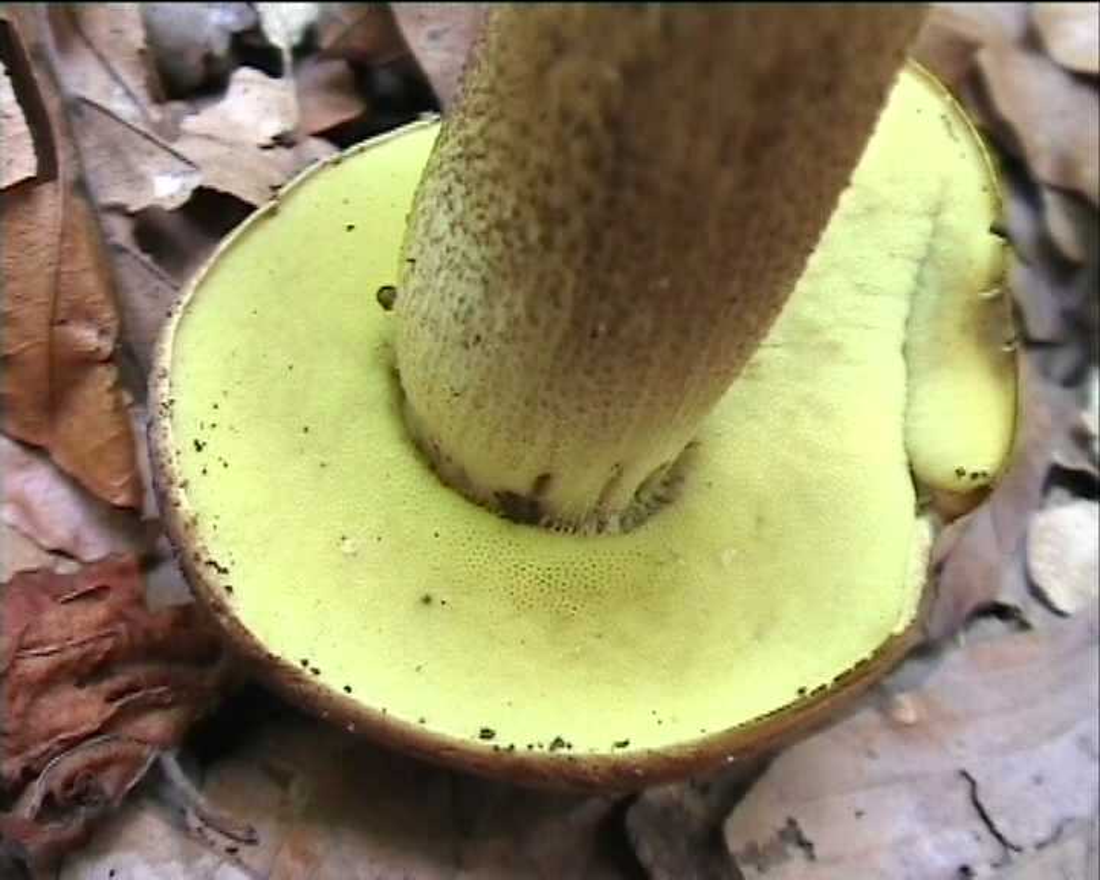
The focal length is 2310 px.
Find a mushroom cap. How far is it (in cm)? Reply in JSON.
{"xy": [567, 604], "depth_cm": 24.1}
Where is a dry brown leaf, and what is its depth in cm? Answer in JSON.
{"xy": [355, 819], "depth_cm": 26.1}
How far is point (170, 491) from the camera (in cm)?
23.6
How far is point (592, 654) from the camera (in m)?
0.238
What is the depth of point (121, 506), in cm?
27.4
